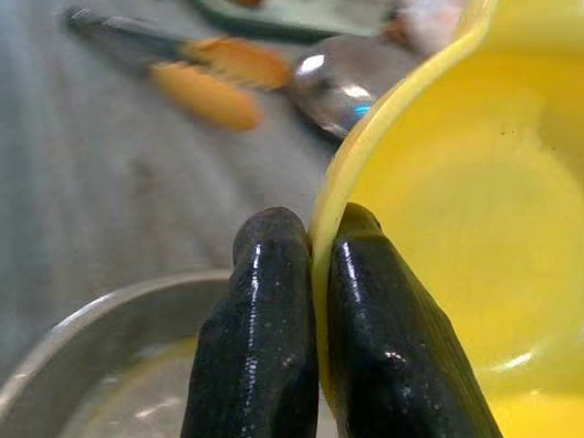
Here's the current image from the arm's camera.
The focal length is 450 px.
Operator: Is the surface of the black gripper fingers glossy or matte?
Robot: Glossy
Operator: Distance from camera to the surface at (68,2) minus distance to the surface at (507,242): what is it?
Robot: 25.8 cm.
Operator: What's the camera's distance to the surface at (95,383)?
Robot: 14.4 cm.
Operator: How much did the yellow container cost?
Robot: The photo can't tell.
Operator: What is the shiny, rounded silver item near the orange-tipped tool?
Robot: It looks like the rounded metal head of a ladle or large spoon.
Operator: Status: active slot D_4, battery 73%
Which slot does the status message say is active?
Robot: Slot D_4
